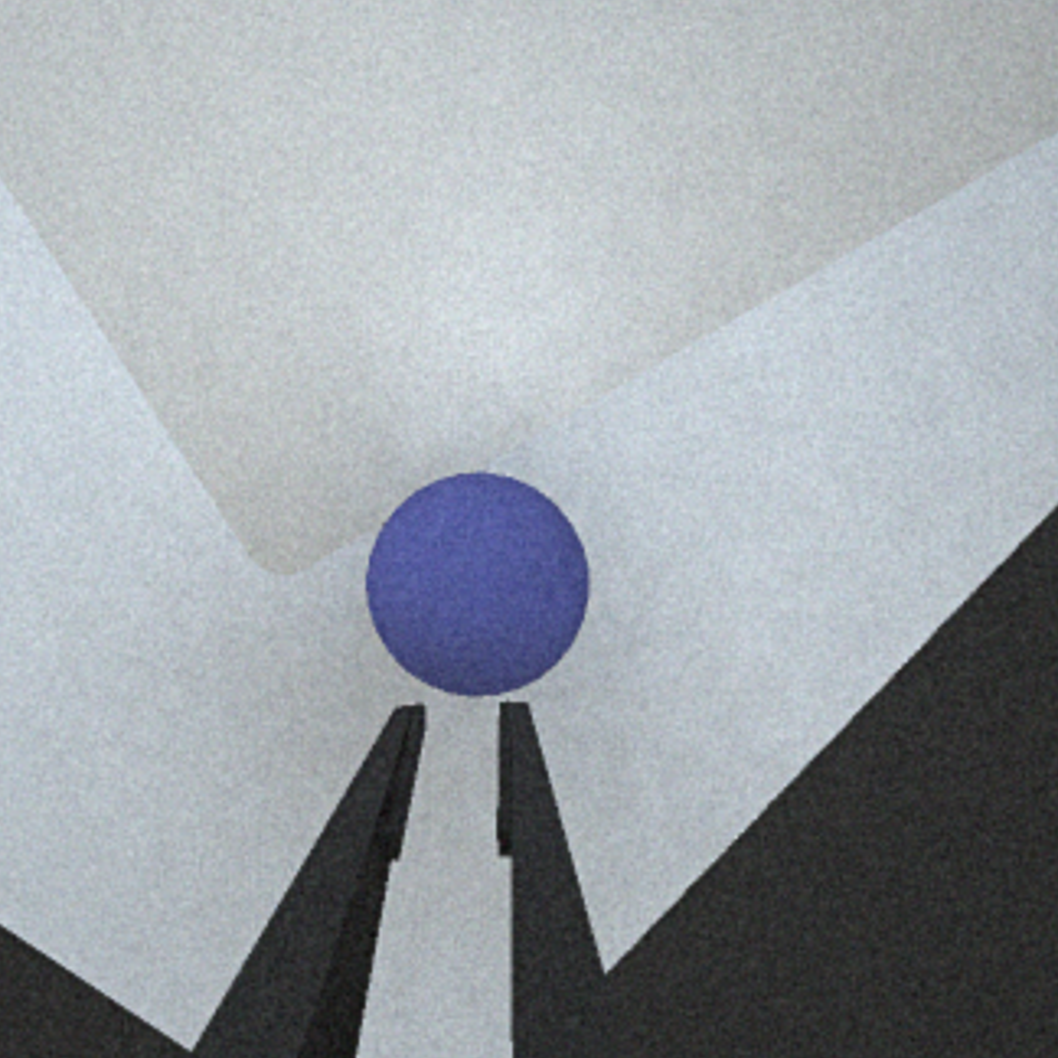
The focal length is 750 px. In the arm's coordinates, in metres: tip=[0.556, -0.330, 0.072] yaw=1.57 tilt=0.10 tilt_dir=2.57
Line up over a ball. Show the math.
Ball: pixel (478, 586)
Where the gripper would land: (464, 617)
Gap right in the picture ≈ 0.004 m
Gap up in the picture ≈ 0.008 m
Picture right, in the arm's axes = (cos(yaw), sin(yaw)) = (cos(1.57), sin(1.57)) = (0.001, 1.000)
Picture up, in the arm's axes = (-sin(yaw), cos(yaw)) = (-1.000, 0.001)
Move = gap right * picture right + gap up * picture up = 0.004 * (0.001, 1.000) + 0.008 * (-1.000, 0.001) = (-0.008, 0.004) m
Target = tip + move = (0.556, -0.330) + (-0.008, 0.004) = (0.548, -0.326) m
Length of the move = sqrt((-0.008)^2 + 0.004^2) = 0.009 m
Already lined up (within 0.02 m)? 0.009 < 0.02, so yes
